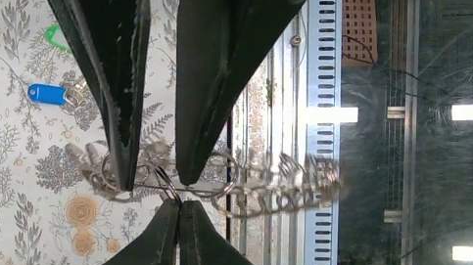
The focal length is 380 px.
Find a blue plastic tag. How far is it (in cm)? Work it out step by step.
Position in the image: (41, 94)
Edge pixels: (27, 91), (63, 96)
Size in the image = sqrt((63 - 27)**2 + (96 - 91)**2) = 36 px
True size ~ 4.4 cm
Distance = focal length * true size / size in the image = 380 * 4.4 / 36 = 46.4 cm
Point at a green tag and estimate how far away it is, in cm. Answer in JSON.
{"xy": [54, 40], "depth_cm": 46.9}
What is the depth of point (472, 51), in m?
0.44
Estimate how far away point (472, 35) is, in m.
0.44
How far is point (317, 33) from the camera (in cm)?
45.3
